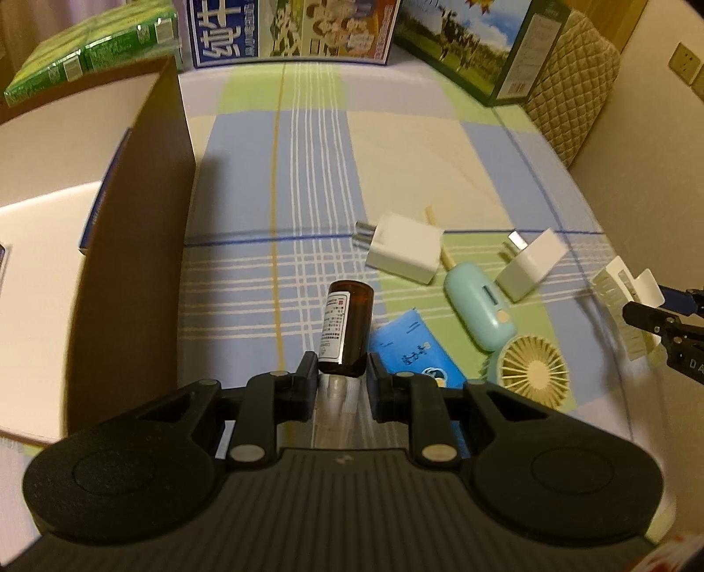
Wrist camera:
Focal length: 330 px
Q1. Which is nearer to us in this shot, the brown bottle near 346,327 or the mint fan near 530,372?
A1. brown bottle

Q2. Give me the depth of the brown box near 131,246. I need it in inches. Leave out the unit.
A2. 5.3

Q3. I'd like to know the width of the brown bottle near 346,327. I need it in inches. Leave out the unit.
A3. 0.9

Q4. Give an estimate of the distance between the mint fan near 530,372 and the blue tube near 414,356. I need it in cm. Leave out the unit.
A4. 8.1

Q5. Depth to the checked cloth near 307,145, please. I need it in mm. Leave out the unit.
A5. 302

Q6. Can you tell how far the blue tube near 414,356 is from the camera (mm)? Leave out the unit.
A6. 212

